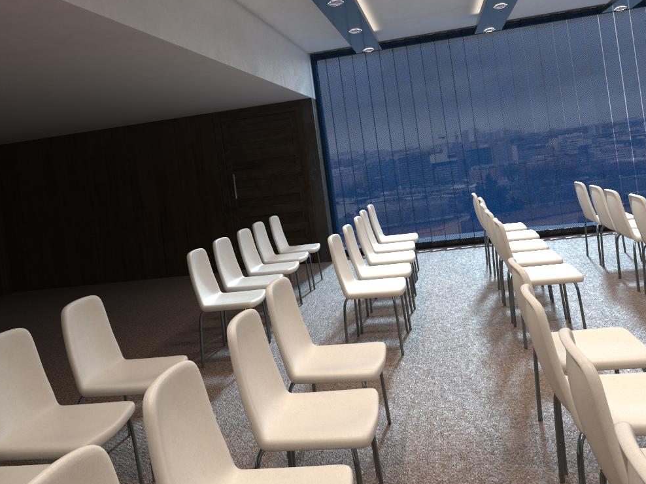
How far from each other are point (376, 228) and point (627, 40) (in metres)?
4.42

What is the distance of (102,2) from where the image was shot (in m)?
3.05

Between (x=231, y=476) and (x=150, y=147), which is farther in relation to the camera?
(x=150, y=147)

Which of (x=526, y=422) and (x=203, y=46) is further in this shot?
(x=203, y=46)

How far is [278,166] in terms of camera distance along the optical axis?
8.60m

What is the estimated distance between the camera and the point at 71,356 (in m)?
3.16

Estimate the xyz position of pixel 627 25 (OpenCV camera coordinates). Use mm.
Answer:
(4208, -2974, 7541)

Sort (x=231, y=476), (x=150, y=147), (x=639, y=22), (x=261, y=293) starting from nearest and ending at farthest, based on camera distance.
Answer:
(x=231, y=476) → (x=261, y=293) → (x=639, y=22) → (x=150, y=147)

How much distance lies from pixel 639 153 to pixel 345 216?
4211mm

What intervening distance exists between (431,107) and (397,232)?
1.93 metres

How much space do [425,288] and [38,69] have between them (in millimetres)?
4261

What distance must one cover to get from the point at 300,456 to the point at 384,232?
18.8ft

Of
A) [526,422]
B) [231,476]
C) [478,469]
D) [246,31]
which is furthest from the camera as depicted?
[246,31]

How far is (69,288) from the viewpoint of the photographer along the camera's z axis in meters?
9.41

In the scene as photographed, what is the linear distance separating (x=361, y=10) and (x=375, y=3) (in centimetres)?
64

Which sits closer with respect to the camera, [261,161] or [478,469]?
[478,469]

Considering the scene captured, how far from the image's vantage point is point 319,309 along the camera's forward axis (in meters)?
6.03

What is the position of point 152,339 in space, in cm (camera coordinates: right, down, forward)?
(-165, 93, 574)

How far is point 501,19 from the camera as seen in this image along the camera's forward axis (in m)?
6.58

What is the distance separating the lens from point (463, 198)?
835 cm

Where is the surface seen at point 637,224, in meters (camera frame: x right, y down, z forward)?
(2.60, -0.15, 4.75)

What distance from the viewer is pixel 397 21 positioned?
22.9 ft

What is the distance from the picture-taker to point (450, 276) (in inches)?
263
